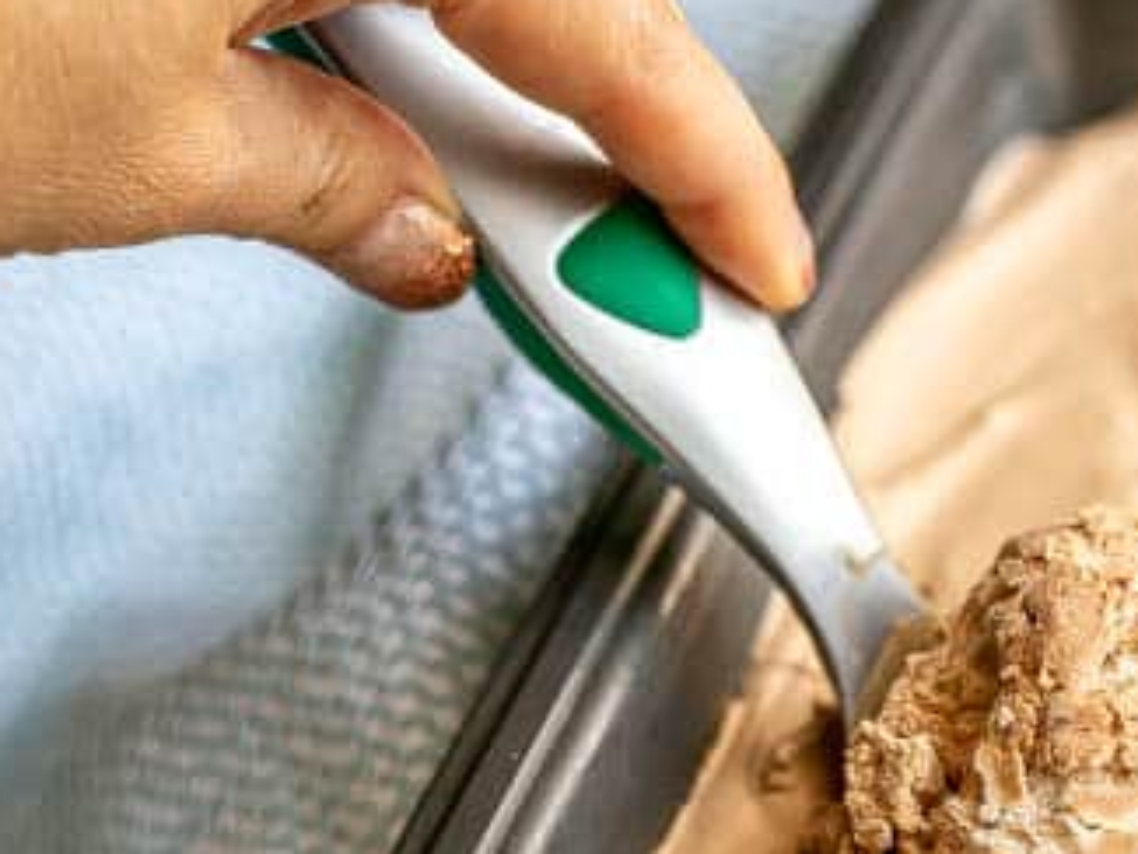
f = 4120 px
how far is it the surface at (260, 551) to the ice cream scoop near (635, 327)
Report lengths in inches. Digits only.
3.4

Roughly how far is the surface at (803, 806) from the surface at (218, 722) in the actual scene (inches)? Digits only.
2.9

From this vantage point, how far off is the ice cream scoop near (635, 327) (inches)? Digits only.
17.1

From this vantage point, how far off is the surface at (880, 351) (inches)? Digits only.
20.0

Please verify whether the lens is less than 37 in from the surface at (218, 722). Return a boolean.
true

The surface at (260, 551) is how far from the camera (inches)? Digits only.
19.7

